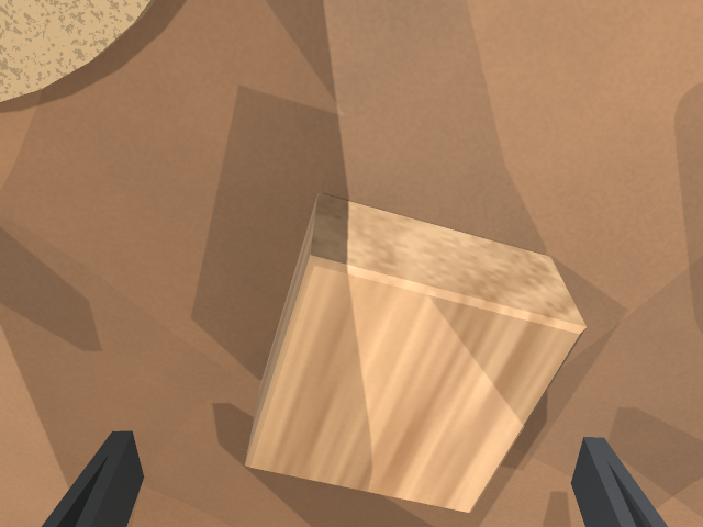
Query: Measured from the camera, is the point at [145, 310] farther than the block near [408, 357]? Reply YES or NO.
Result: YES.
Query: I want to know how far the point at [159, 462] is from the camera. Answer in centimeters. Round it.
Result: 14 cm.
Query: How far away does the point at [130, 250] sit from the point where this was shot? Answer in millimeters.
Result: 109 mm.
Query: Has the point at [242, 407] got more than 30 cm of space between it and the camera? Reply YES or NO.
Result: NO.
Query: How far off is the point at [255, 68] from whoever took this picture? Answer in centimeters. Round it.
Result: 9 cm.
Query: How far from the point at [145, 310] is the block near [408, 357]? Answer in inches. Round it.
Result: 2 in.
